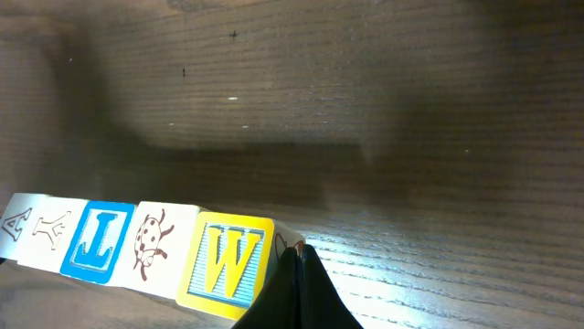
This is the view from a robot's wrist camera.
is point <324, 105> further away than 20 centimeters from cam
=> No
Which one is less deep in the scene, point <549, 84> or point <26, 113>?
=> Point <549, 84>
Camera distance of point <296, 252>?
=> 9.1 centimeters
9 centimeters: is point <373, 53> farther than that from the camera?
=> Yes
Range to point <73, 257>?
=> 11.8 centimeters
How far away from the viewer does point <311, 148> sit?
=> 14.8 centimeters
